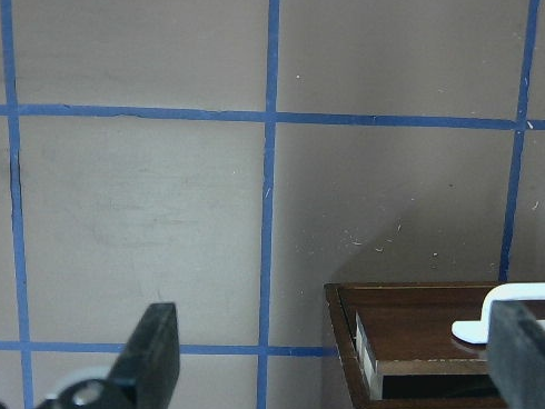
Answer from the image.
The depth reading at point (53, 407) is 3.9 in.
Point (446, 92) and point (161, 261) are 12.5 in apart.
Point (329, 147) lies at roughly 19.4 in from the camera.
